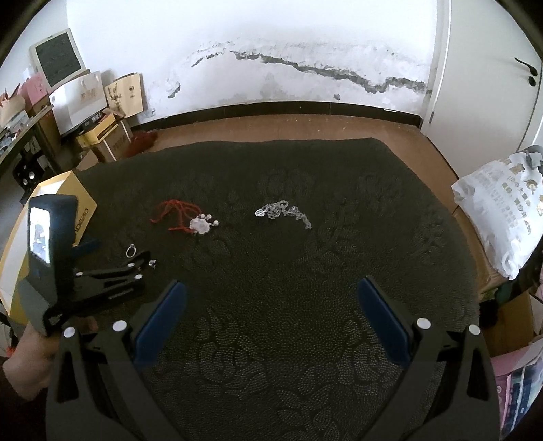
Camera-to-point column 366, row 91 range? It's roughly 122.3 centimeters from the lens.
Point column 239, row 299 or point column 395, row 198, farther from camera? I'd go with point column 395, row 198.
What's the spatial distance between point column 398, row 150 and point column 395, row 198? That's roughly 111.9 centimeters.
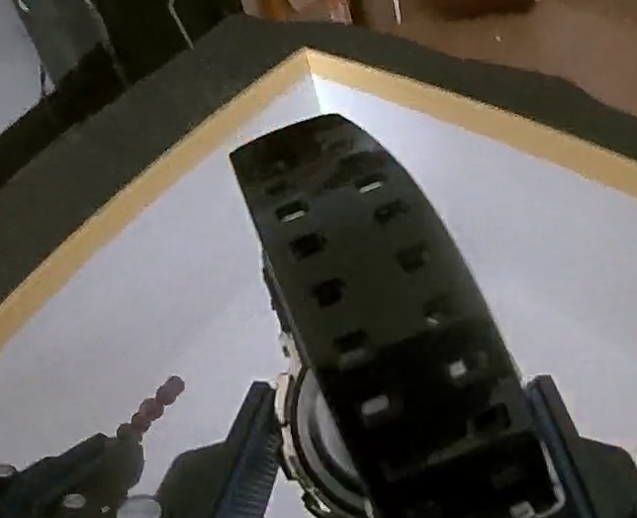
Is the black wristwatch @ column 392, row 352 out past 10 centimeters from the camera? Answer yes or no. No
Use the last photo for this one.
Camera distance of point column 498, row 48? The depth is 123.6 centimeters.
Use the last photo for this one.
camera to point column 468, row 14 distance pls 133.8 centimeters, roughly.
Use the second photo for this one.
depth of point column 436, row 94 26.4 centimeters or so.
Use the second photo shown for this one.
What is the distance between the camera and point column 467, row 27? 130.9 centimeters or so.
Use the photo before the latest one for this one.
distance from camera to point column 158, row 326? Somewhere near 7.2 centimeters.
